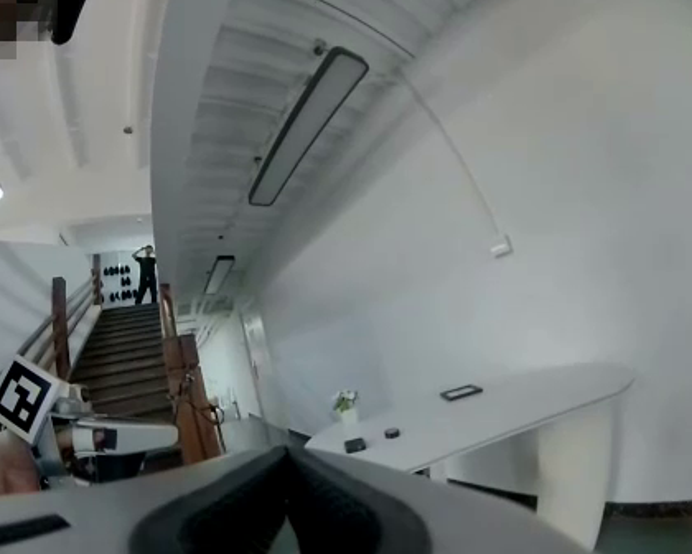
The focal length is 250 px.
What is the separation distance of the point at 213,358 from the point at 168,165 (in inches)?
182.24

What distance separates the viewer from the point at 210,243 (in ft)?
8.628

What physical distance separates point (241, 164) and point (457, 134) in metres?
1.497

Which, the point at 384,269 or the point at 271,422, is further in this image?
the point at 271,422

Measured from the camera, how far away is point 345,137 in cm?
191.3

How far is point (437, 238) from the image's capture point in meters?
1.412

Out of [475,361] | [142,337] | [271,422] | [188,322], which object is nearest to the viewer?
[475,361]

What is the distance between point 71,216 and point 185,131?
17.586 feet

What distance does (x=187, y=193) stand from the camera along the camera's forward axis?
183.0 cm

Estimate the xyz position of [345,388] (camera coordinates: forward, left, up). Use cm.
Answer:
(200.8, -1.6, -94.9)

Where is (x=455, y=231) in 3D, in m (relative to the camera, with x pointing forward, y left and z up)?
(1.328, -0.581, 0.247)

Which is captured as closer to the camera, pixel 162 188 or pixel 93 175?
pixel 162 188

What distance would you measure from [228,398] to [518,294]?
18.123 ft

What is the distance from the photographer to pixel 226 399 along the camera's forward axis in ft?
15.134

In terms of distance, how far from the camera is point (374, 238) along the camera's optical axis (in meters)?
1.756

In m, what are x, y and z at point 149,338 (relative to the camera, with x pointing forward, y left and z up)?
(2.735, 2.759, -0.794)

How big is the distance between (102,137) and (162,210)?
4045 mm

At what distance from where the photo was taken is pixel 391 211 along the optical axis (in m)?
1.643

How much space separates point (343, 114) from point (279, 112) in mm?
464

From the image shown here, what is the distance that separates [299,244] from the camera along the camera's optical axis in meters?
2.476

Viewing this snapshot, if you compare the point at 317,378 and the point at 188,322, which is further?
the point at 188,322

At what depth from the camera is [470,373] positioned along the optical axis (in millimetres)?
1239

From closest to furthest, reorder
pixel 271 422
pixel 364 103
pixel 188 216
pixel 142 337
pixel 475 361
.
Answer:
pixel 475 361 < pixel 364 103 < pixel 188 216 < pixel 142 337 < pixel 271 422
